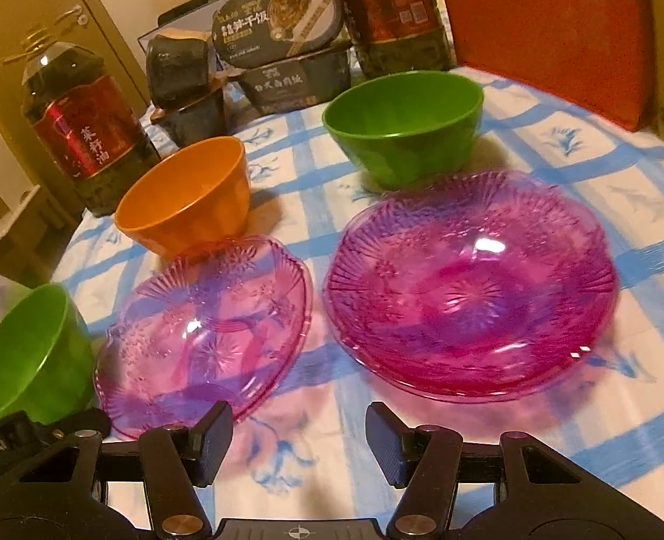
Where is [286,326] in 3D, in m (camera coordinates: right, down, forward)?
(-0.032, 0.041, 0.283)

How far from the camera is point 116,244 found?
47.8cm

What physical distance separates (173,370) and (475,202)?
0.874ft

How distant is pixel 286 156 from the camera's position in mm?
482

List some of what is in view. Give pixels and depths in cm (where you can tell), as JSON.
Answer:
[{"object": "single pink plate", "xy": [204, 335], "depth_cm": 30.6}, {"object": "orange bowl", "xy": [188, 197]}]

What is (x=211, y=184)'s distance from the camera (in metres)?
0.420

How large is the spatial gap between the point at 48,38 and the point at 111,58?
136.5 centimetres

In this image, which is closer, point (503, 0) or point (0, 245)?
point (503, 0)

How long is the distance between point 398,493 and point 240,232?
280 millimetres

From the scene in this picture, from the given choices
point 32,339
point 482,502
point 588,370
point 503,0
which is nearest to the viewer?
point 482,502

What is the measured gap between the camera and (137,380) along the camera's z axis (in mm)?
278

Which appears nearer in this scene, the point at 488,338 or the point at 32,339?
the point at 488,338

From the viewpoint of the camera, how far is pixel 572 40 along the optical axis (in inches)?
13.53

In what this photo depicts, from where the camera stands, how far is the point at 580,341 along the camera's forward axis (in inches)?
6.69

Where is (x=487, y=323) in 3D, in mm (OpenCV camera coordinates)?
(99, 32, 238)

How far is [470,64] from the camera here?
1.778ft

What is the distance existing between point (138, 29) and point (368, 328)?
1.857 metres

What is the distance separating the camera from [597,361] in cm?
19.6
